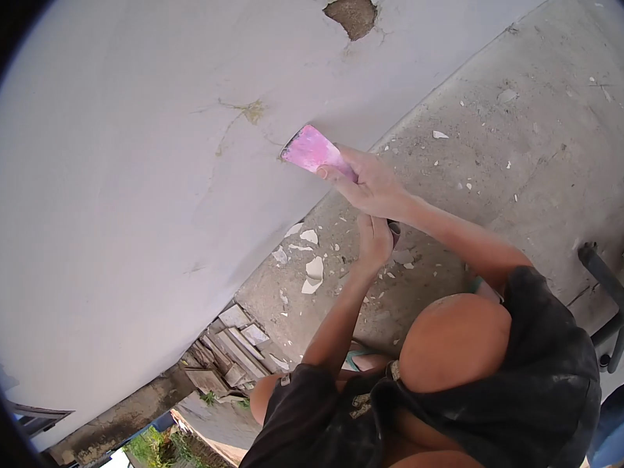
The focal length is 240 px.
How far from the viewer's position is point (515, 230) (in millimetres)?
372

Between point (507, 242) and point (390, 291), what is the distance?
34.0 centimetres

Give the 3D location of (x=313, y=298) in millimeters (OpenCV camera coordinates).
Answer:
(2, 188, 679)

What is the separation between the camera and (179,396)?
1.296 metres

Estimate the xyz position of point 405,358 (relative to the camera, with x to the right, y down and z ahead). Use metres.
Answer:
(0.081, 0.113, 0.183)

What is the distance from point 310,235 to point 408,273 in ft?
0.849

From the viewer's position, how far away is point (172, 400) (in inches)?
49.28

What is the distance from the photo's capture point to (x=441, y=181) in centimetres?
42.8

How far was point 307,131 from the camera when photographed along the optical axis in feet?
0.777

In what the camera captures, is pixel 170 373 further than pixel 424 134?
Yes

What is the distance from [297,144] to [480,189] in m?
0.384

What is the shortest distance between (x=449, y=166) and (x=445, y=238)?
0.223 metres

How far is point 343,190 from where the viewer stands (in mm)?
273

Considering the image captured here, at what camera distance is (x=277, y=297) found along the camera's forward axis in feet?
2.401

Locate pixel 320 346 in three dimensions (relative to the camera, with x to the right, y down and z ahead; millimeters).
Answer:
(10, 180, 356)

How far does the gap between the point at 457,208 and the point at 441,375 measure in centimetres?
38.2

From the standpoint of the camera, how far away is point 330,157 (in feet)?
0.888

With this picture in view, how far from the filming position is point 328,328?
35.8 cm

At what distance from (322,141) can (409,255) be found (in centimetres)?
36.2
